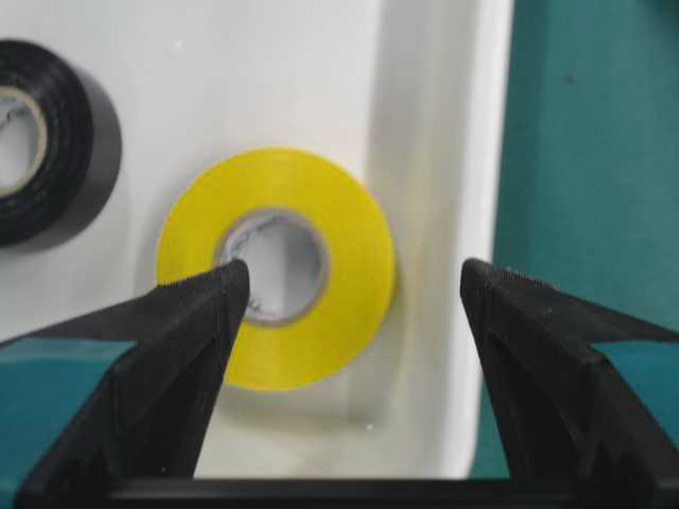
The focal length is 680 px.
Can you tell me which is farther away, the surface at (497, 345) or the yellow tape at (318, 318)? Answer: The yellow tape at (318, 318)
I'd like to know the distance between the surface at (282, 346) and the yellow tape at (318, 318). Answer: 0.014 m
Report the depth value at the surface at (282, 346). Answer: 0.202 m
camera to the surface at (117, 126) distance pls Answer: 0.238 m
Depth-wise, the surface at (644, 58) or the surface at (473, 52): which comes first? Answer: The surface at (473, 52)
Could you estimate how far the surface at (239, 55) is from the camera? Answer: 0.236 m
